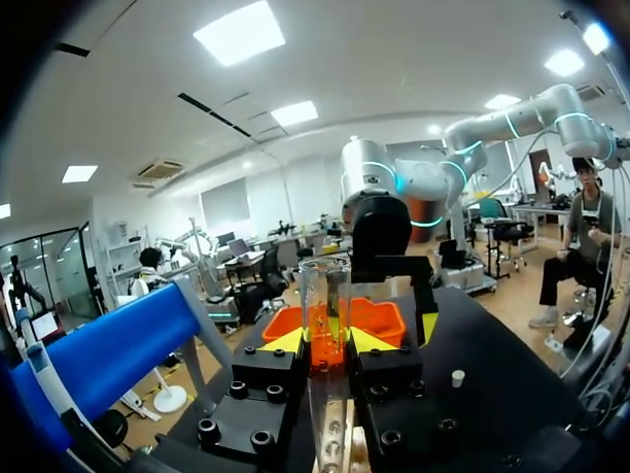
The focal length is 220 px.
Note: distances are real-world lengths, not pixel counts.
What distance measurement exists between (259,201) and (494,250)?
5180mm

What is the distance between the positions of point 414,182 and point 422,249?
4179 mm

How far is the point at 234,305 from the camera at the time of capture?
7.965 ft

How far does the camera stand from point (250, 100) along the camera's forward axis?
2205mm

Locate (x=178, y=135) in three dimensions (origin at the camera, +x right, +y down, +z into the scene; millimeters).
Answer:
(-1893, -1414, 2359)

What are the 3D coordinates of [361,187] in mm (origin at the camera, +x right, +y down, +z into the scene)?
(68, -73, 311)

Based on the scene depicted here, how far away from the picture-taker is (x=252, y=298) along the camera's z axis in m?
2.251

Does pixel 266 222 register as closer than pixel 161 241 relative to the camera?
No

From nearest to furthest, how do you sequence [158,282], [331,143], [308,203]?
[158,282], [331,143], [308,203]

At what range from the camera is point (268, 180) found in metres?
5.279

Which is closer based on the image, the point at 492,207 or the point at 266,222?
the point at 492,207

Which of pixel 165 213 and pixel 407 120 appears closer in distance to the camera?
pixel 407 120

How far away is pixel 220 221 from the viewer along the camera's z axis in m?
5.651

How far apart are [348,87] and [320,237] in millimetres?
2597

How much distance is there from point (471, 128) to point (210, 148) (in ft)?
12.297

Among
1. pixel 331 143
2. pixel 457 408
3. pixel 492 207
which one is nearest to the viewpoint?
pixel 457 408

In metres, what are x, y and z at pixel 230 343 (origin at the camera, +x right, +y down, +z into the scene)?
(-0.890, 1.089, 1.941)

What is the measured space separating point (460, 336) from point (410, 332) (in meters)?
0.126

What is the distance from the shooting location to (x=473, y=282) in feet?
5.713

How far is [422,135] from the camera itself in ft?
13.898

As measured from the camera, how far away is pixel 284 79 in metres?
1.947

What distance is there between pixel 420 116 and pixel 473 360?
13.366ft

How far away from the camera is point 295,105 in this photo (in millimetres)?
2536
